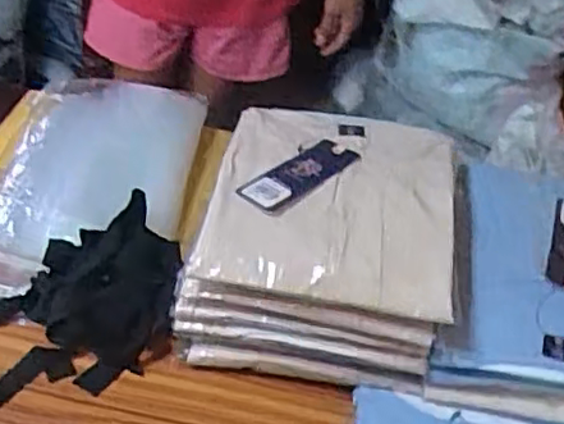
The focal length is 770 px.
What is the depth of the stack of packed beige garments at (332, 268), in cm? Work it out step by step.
Endpoints: (318, 112), (318, 381)
True span: about 25.2 cm
Apparent span = 381 - 112 = 269 px
Depth = focal length * true span / apparent span = 770 * 25.2 / 269 = 72.1 cm
